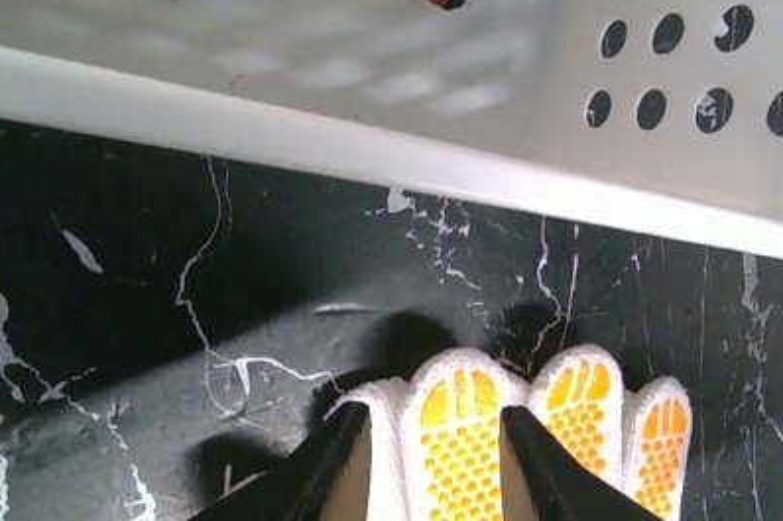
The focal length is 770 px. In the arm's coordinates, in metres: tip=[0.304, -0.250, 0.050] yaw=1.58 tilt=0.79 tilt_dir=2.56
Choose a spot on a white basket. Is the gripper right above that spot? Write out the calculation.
White basket: pixel (252, 52)
Spot straight below the gripper: (356, 370)
Gap right in the image: about -0.022 m
Gap up in the image: about 0.069 m
Image right, in the arm's axes = (cos(yaw), sin(yaw)) = (cos(1.58), sin(1.58)) = (-0.009, 1.000)
Image up, in the arm's axes = (-sin(yaw), cos(yaw)) = (-1.000, -0.009)
Move = gap right * image right + gap up * image up = -0.022 * (-0.009, 1.000) + 0.069 * (-1.000, -0.009) = (-0.069, -0.023) m
New position = tip + move = (0.304, -0.250) + (-0.069, -0.023) = (0.235, -0.273) m
Length of the move = sqrt((-0.069)^2 + (-0.023)^2) = 0.073 m
Lined up (within 0.02 m)? 0.073 >= 0.02, so no
